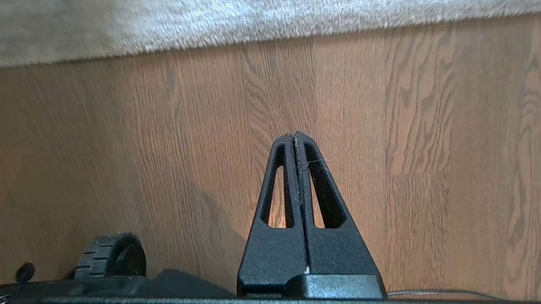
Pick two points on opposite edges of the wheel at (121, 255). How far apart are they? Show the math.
Physical size ≈ 11.1 cm
Opposite edges: (80, 257), (144, 254)
Size in pixels = √((144 − 80)² + (257 − 254)²) = 64 px
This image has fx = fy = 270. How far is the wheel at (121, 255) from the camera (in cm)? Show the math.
Distance = focal length × physical size ÷ size in pixels = 270 × 11.1 ÷ 64 = 46.8 cm
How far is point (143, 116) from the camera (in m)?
0.51
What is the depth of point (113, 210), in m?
0.56
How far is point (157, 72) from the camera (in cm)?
49.3
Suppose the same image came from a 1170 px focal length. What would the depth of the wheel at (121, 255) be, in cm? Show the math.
Distance = focal length × physical size ÷ size in pixels = 1170 × 11.1 ÷ 64 = 202.9 cm
